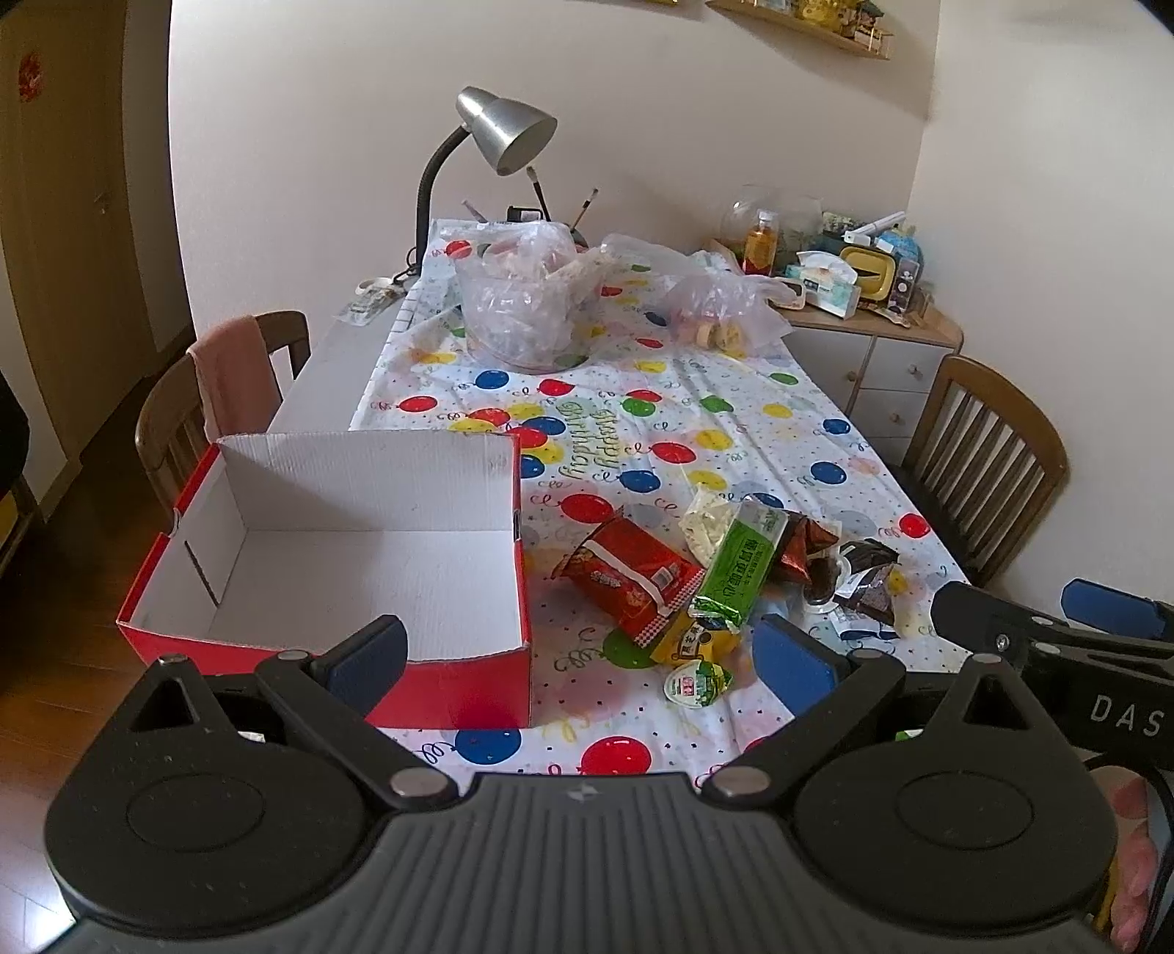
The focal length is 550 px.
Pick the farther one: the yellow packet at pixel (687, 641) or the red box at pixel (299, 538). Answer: the red box
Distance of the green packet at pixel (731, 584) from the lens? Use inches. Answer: around 16.0 inches
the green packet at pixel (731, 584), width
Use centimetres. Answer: around 4.3 centimetres
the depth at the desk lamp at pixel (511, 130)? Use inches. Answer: around 27.2 inches
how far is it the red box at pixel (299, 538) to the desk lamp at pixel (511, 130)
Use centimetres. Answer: around 64.5 centimetres
